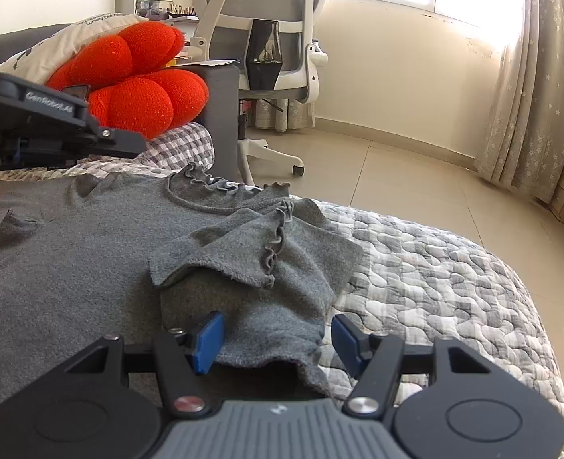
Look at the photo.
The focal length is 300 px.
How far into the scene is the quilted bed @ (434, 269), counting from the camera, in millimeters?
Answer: Maybe 245 millimeters.
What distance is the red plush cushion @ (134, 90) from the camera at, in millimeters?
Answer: It's roughly 453 millimeters from the lens.
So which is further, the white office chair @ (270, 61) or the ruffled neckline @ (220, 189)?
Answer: The more distant is the white office chair.
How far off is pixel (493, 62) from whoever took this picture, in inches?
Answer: 55.3 inches.
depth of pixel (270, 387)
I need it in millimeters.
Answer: About 126 millimeters from the camera.
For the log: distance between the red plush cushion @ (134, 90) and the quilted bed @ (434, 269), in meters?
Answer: I'd say 0.542 meters.
